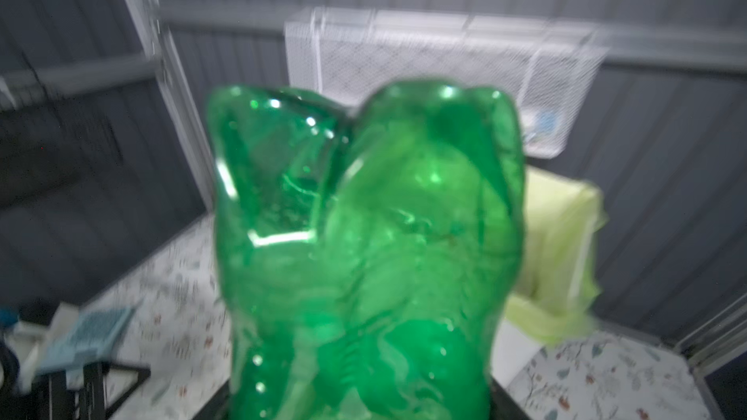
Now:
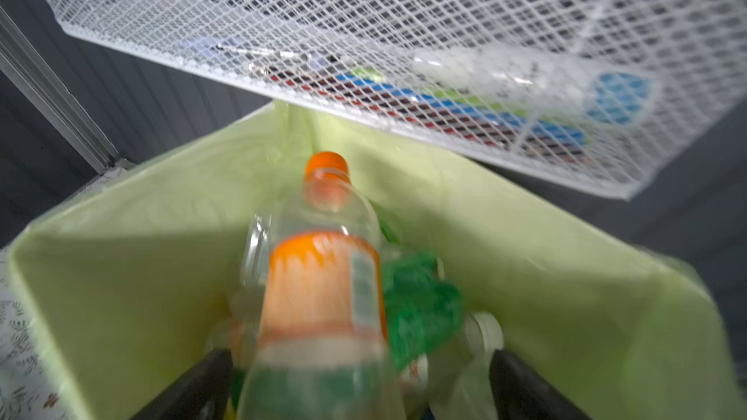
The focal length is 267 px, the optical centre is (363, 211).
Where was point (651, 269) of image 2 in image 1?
[570, 188]
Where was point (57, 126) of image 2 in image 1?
[196, 177]
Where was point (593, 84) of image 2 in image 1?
[533, 120]
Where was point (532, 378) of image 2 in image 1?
on the gripper
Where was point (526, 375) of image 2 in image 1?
on the gripper
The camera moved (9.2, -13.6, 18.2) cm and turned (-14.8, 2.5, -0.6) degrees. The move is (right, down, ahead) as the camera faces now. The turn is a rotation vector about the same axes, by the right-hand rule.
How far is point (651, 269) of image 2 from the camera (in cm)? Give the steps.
Same point in image 1: (570, 188)
Lens distortion: small
Without the rotation = (570, 188) rotated by (14.8, -2.5, 0.6) degrees = (563, 120)
Shift in y = 120 - 269 = -149 px
Pixels from centre = 120 - 211 = -91 px
Depth = (focal length · move down - pixels from centre · move ahead) / shift = (267 · (-13.6) - (-91) · 18.2) / (-149) = (-3631.2 - (-1656.2)) / (-149) = -1975 / (-149) = 13.3 cm
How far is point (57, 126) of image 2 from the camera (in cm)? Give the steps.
Same point in image 1: (196, 177)
Lens distortion: small
Without the rotation = (196, 177) rotated by (14.8, -2.5, 0.6) degrees = (167, 98)
Shift in x = 167 - 57 = 110 px
Pixels from centre = 167 - 363 = -196 px
Depth = (focal length · move right - pixels from centre · move ahead) / shift = (267 · 9.2 - (-196) · 18.2) / 110 = (2456.4 - (-3567.2)) / 110 = 6023.6 / 110 = 54.8 cm
